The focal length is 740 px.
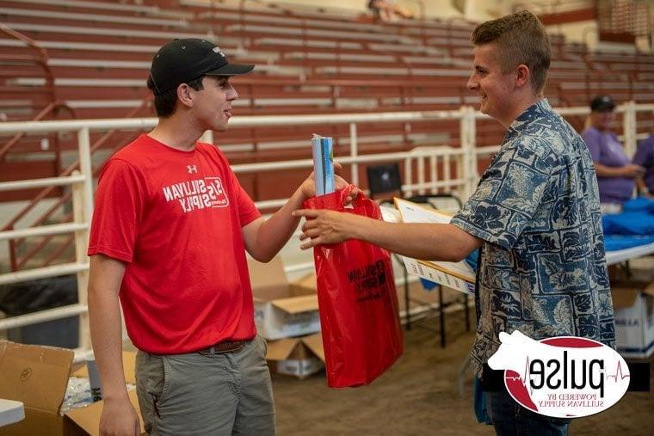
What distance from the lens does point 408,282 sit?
536 centimetres

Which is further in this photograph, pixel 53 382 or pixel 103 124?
pixel 103 124

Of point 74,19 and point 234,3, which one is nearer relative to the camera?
point 74,19

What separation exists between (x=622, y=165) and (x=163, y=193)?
14.2 ft

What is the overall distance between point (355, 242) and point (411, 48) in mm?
12762

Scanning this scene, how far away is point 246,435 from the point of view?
1.74 metres

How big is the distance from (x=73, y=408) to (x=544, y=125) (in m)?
1.72

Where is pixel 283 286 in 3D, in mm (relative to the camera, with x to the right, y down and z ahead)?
(-256, 405, 4363)

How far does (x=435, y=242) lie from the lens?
150 cm

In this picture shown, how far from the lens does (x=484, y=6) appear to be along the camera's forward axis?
18.2 meters

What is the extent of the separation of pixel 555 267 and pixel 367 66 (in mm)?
10964

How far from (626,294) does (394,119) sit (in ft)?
6.02

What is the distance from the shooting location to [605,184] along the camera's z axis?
17.0ft

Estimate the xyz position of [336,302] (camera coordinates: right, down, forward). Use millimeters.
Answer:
(21, 195, 1715)

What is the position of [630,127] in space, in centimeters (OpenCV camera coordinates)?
(313, -93, 766)

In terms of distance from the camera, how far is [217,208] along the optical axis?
5.61 ft

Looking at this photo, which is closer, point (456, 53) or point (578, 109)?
point (578, 109)

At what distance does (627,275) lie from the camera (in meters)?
5.02

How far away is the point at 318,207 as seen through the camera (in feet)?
5.63

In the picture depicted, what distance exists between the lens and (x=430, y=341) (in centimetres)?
455

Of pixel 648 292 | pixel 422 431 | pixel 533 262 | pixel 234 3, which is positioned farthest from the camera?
pixel 234 3

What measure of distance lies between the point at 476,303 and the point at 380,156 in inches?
128

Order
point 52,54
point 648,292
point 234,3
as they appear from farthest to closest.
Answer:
point 234,3, point 52,54, point 648,292
